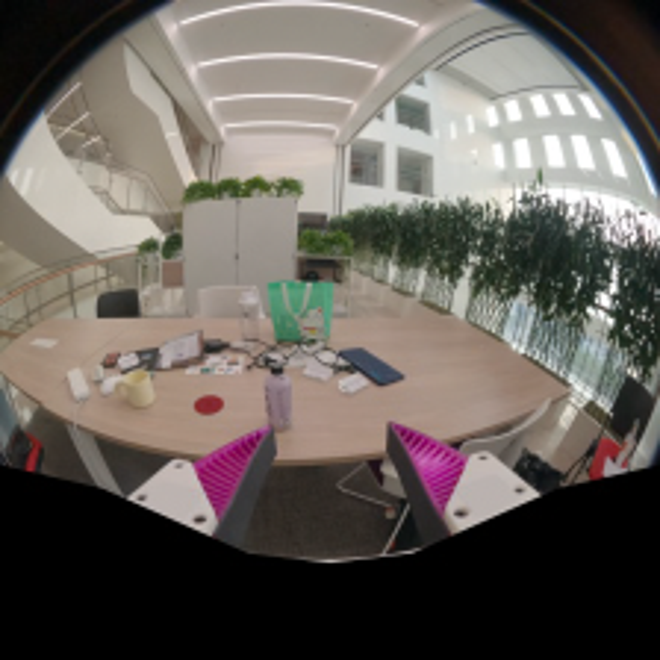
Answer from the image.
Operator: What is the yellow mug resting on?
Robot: The wooden table
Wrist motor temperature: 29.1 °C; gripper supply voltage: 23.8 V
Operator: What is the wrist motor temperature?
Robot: 29.1 °C
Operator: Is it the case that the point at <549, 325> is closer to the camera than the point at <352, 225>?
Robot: Yep
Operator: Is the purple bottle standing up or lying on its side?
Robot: The purple bottle is standing upright.
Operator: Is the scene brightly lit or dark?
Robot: The scene is brightly lit, with ceiling light strips and large windows.
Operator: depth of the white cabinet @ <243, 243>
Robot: About 3.02 metres
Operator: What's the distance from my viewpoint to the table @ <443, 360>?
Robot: About 1.05 metres
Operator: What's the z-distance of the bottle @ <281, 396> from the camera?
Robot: About 0.57 metres
